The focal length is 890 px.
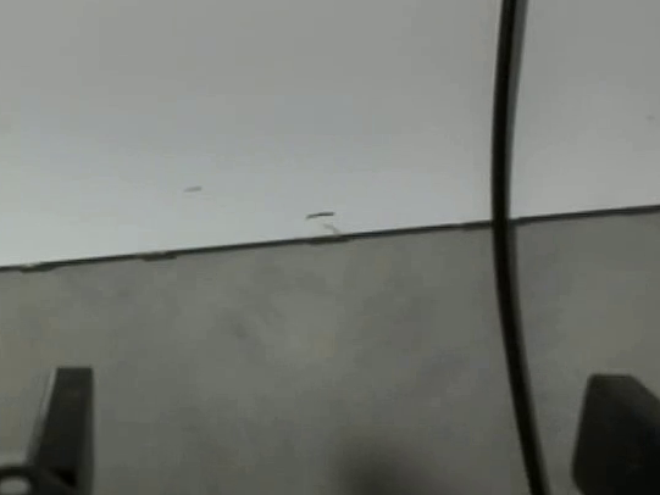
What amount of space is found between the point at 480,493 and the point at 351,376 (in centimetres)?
5.3

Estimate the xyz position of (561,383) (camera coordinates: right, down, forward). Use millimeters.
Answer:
(66, 40, 272)

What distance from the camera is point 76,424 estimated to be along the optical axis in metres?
0.13

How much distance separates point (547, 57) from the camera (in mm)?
257

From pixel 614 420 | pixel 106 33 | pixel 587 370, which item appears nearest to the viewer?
pixel 614 420

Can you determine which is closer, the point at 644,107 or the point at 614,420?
the point at 614,420

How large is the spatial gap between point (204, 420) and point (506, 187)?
109mm

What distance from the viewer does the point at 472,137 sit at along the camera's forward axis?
0.845 ft

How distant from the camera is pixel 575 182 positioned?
0.26 meters

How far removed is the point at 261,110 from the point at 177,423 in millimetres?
95

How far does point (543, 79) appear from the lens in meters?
0.26

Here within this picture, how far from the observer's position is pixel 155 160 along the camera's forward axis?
0.820 ft

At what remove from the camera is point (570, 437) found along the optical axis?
275 millimetres

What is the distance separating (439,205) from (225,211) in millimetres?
60

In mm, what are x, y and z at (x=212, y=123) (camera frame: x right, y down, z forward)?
(-33, -35, 250)

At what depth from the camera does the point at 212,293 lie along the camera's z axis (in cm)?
25.9

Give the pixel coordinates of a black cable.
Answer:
(502, 143)

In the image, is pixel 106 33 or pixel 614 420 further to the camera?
pixel 106 33
